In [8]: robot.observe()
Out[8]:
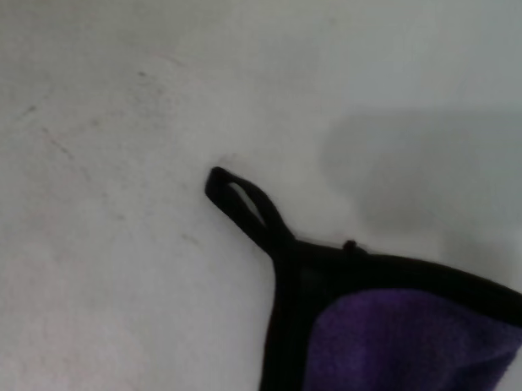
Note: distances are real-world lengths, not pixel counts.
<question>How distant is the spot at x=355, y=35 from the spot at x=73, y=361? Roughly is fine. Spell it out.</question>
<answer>nineteen centimetres</answer>
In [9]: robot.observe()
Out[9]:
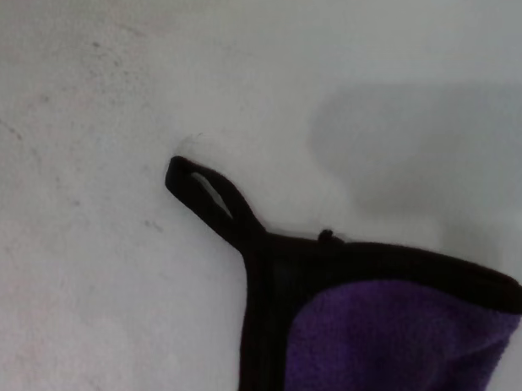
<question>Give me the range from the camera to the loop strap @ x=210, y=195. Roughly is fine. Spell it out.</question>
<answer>twenty-one centimetres</answer>
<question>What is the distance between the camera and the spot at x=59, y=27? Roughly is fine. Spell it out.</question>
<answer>twenty centimetres</answer>
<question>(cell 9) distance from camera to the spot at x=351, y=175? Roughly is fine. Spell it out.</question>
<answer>twenty-two centimetres</answer>
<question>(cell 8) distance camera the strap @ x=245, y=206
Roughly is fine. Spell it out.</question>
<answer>twenty-three centimetres</answer>
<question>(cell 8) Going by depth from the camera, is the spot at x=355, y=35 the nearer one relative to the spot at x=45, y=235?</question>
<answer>nope</answer>
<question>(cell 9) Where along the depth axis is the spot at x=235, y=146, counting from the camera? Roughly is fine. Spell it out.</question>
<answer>twenty-one centimetres</answer>
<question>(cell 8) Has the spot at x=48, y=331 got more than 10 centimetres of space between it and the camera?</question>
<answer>yep</answer>
